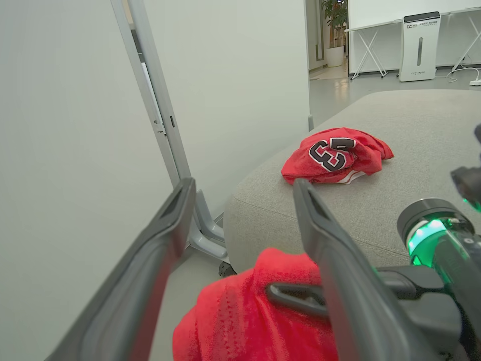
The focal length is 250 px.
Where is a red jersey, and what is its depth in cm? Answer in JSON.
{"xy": [337, 155], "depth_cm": 45.7}
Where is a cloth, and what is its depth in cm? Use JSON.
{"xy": [237, 311], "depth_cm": 12.7}
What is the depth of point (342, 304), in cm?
6.1
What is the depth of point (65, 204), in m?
0.555
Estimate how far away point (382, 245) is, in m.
0.377
